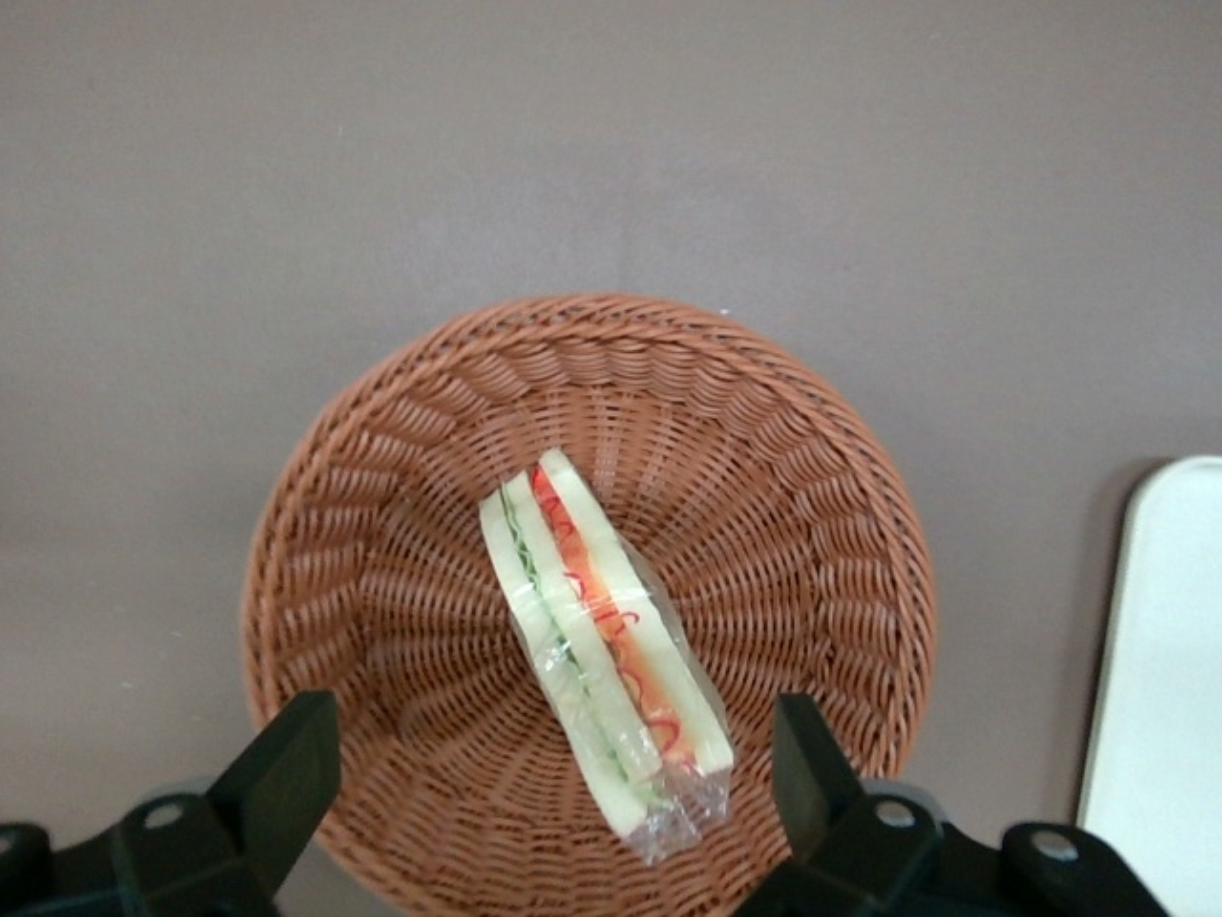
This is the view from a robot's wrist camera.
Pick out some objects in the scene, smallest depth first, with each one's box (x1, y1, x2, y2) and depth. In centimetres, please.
wrapped sandwich: [479, 449, 733, 862]; 24.8 cm
brown wicker basket: [242, 294, 934, 917]; 35.1 cm
white plastic tray: [1079, 457, 1222, 917]; 38.5 cm

